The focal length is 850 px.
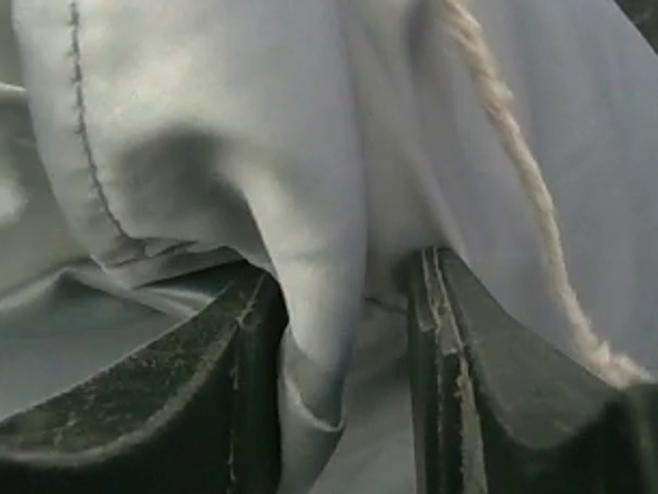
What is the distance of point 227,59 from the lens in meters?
0.12

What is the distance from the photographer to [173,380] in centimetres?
8.9

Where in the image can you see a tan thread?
[456, 14]

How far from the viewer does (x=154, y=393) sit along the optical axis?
0.280 ft

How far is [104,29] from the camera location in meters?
0.12
